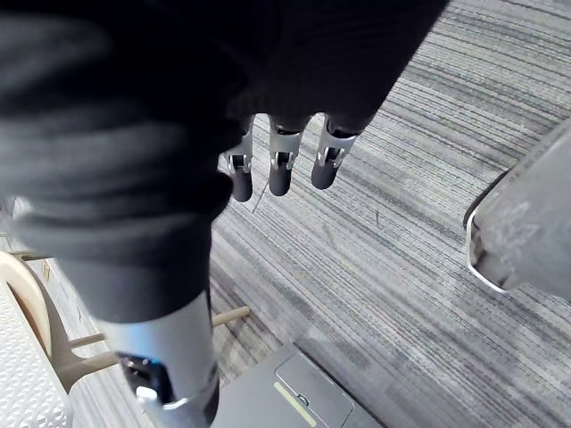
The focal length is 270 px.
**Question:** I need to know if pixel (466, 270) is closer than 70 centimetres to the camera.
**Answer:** yes

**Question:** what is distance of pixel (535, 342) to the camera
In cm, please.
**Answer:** 39.7 centimetres or so.

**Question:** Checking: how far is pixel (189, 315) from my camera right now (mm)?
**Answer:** Roughly 65 millimetres from the viewpoint.

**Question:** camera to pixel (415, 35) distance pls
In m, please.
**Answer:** Its depth is about 0.060 metres.

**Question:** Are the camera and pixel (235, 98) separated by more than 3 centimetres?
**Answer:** yes

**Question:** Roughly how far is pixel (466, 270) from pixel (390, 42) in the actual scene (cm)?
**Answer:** I'd say 49.0 centimetres.

